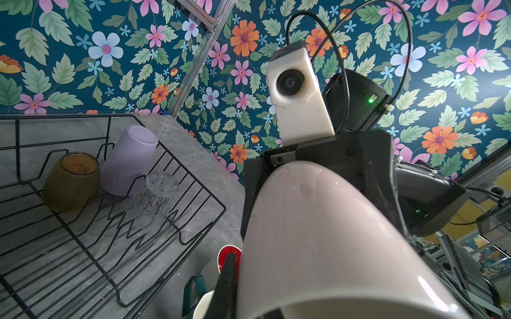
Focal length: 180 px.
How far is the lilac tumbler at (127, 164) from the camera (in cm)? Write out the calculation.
Physical size ≈ 14.5 cm
Edge pixels: (109, 192), (150, 130)
Apparent size = √((150 - 109)² + (192 - 130)²) = 74 px
Distance = focal length · physical size / apparent size = 180 · 14.5 / 74 = 35.3 cm
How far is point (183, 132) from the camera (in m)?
0.784
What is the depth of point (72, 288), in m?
0.265
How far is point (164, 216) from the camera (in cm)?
40.6
